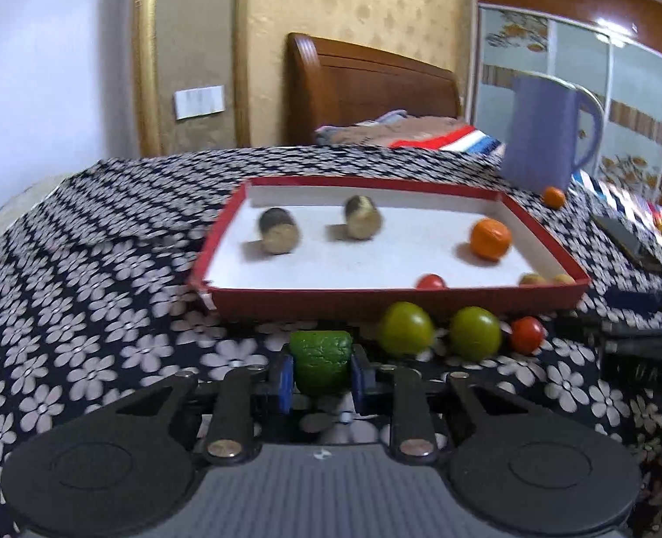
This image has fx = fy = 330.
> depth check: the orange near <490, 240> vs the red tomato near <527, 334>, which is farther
The orange
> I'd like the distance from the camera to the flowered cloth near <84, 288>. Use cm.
23.7 cm
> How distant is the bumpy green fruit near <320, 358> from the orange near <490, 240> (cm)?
22.2 cm
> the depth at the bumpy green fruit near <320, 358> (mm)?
136 mm
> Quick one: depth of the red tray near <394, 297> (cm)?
20.5 cm
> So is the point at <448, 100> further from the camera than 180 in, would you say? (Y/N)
N
